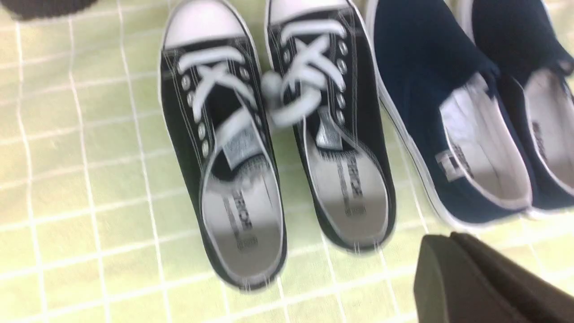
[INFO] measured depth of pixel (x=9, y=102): 37.1 cm
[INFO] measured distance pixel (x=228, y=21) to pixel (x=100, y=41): 13.5 cm
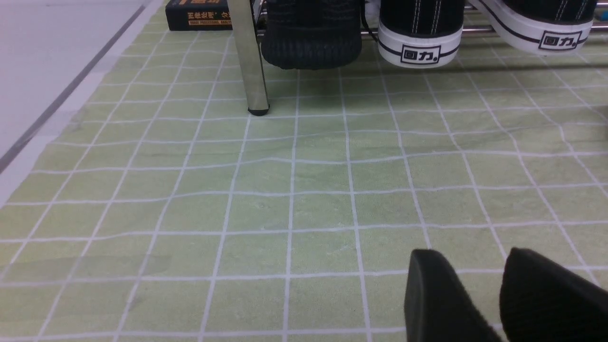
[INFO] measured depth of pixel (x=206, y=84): 51.8 cm
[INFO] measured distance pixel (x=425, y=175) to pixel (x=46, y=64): 54.0 cm
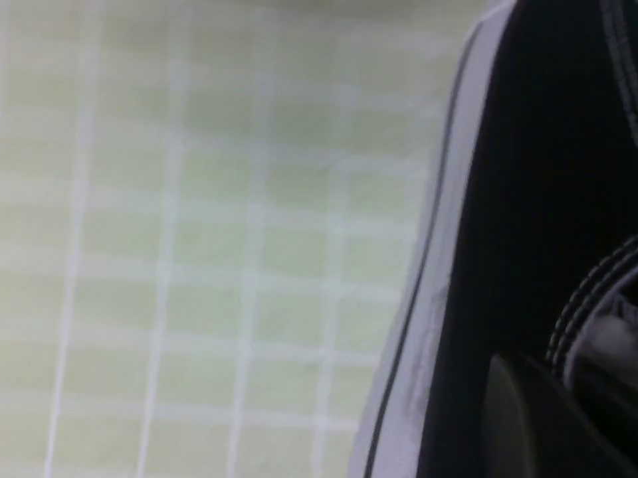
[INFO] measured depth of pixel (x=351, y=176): 35.6 cm
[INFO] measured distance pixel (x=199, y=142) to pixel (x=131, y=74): 5.4 cm
